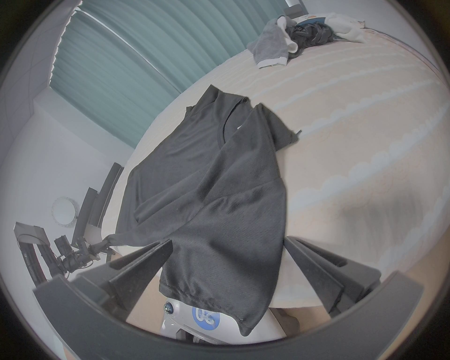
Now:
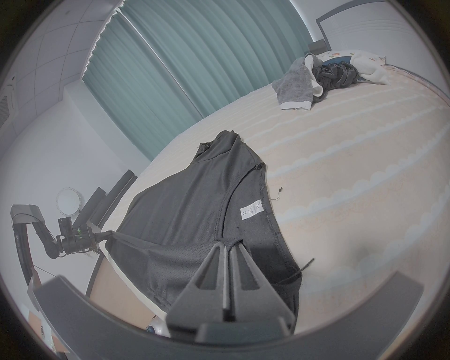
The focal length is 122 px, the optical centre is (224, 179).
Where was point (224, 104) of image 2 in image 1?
[201, 75]
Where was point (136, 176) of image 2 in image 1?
[123, 167]
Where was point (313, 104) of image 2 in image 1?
[289, 60]
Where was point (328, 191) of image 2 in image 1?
[307, 120]
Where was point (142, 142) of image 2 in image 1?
[122, 132]
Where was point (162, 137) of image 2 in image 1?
[142, 122]
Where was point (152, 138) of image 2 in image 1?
[132, 125]
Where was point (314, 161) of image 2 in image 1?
[292, 101]
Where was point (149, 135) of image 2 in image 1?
[128, 123]
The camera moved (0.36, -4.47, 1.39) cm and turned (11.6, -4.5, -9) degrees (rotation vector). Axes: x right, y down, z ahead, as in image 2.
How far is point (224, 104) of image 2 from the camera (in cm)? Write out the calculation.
In image 1: (201, 75)
Lens distortion: too large to triangulate
Depth ≈ 141.9 cm
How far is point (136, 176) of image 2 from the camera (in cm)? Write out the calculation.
In image 1: (123, 167)
Lens distortion: too large to triangulate
Depth ≈ 206.1 cm
